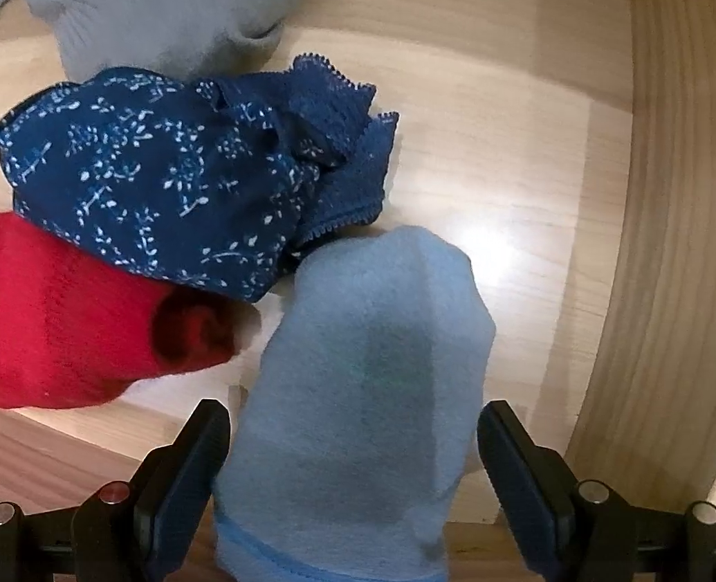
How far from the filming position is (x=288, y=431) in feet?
0.331

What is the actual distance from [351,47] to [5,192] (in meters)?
0.161

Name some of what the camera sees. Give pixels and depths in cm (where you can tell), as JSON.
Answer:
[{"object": "red sock", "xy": [30, 317], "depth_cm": 10.2}, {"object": "light blue sock", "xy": [369, 414]}, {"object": "drawer", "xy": [693, 158]}, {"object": "navy underwear", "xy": [161, 178]}]

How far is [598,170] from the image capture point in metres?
0.140

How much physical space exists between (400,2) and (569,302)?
129 mm

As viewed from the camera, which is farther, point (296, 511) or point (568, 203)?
point (568, 203)

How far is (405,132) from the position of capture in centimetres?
13.8

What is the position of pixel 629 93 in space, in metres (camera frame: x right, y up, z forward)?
(0.113, 0.082, 0.137)

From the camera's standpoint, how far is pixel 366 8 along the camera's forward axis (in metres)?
0.133

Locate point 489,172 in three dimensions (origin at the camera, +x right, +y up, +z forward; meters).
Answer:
(0.046, 0.041, 0.140)

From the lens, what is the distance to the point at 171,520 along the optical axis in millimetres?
67

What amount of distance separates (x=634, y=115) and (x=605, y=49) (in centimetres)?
3.0

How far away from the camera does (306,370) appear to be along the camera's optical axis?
0.105 metres

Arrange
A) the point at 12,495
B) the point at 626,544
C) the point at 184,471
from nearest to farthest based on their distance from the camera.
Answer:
the point at 626,544, the point at 184,471, the point at 12,495

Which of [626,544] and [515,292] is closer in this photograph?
[626,544]

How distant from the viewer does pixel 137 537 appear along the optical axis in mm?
60

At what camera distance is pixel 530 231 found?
0.142 m

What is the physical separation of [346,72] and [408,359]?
100 mm
